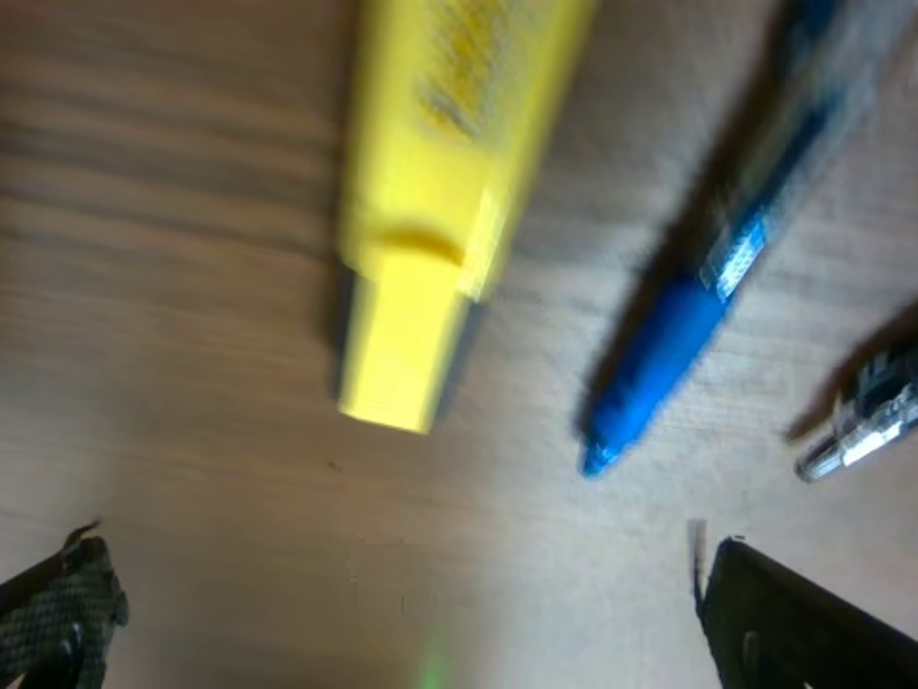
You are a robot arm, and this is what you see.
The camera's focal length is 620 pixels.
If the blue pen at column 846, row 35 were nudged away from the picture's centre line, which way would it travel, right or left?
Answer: right
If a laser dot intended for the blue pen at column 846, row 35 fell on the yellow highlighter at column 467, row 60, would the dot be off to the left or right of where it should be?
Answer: left
